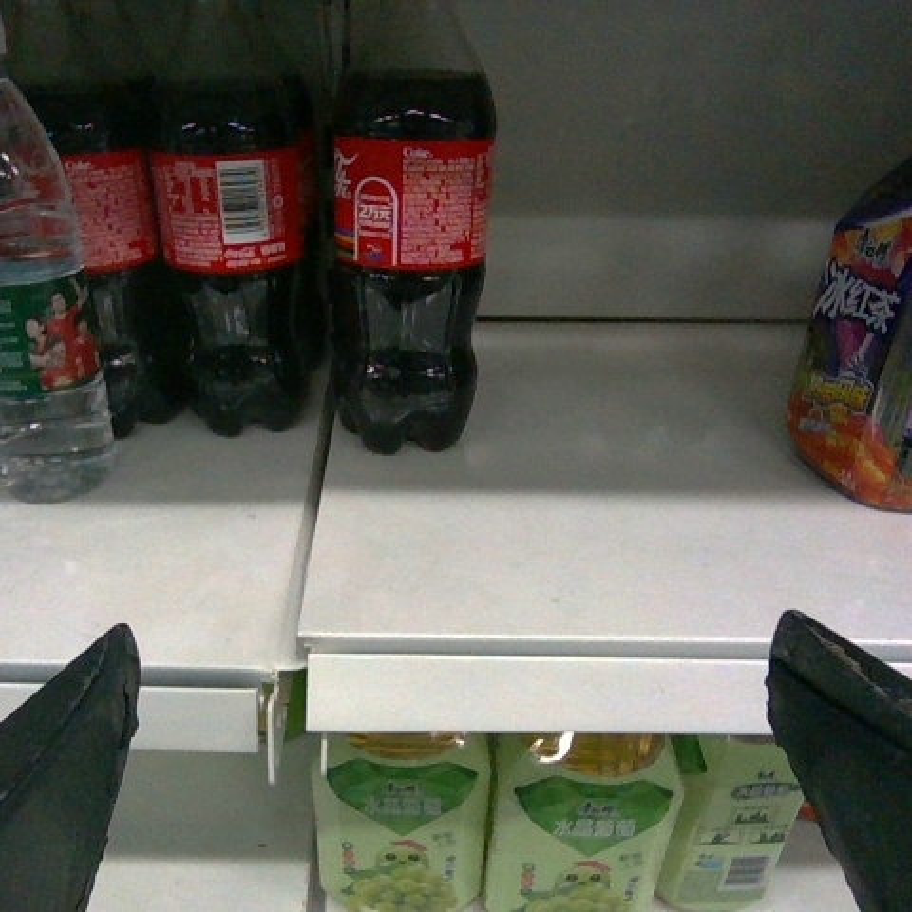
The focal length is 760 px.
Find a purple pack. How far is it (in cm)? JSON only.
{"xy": [897, 342], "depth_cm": 33.3}
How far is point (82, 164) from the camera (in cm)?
36.4
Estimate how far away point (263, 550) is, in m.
0.359
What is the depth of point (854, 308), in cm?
35.0
